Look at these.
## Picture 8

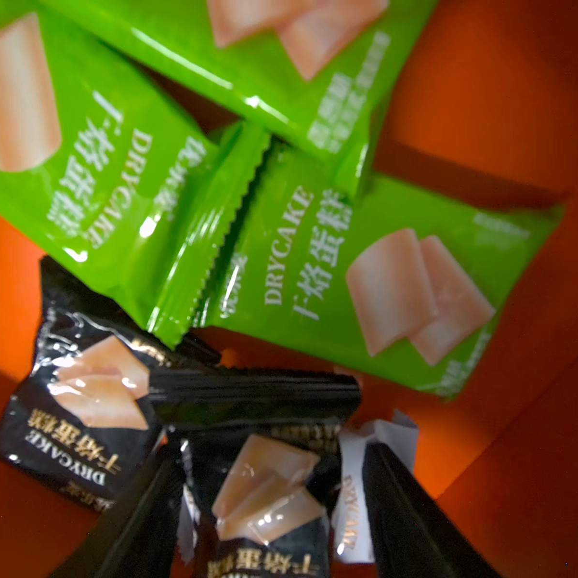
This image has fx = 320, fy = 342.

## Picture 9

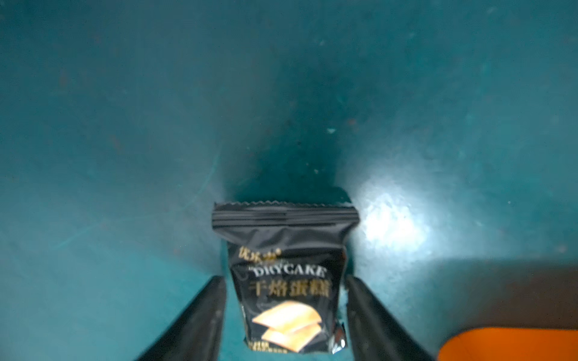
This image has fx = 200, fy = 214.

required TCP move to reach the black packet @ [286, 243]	right: 0.0 cm, up: 3.6 cm, back: 0.8 cm
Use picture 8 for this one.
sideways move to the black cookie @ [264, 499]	right: 0.1 cm
